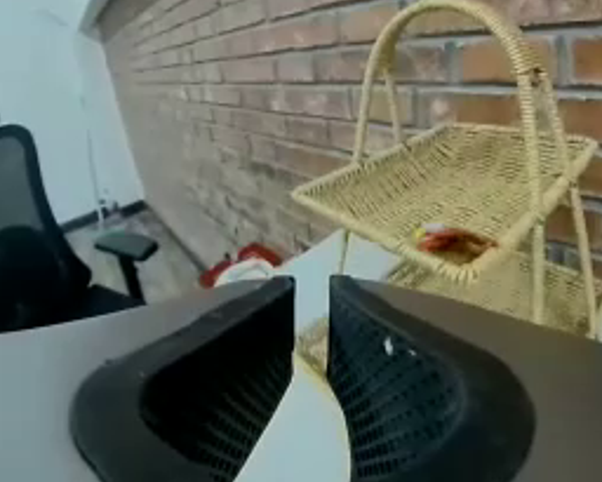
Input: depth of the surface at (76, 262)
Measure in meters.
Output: 1.075 m
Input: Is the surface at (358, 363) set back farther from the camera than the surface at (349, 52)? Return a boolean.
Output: false
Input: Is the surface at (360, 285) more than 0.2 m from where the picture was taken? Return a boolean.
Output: false
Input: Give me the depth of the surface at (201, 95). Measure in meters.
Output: 0.942 m
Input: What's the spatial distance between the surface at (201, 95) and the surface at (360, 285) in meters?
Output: 0.981 m
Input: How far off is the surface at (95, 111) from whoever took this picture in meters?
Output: 2.254 m
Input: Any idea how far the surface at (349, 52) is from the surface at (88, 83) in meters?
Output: 2.471 m
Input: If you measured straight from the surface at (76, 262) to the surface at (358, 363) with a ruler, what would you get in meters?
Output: 1.213 m
